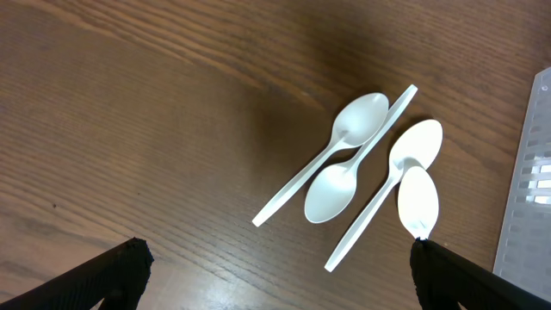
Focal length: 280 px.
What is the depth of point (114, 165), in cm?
26.3
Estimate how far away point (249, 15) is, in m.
0.284
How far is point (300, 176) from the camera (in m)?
0.261
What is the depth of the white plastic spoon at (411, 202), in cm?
25.8
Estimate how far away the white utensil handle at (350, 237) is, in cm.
26.0
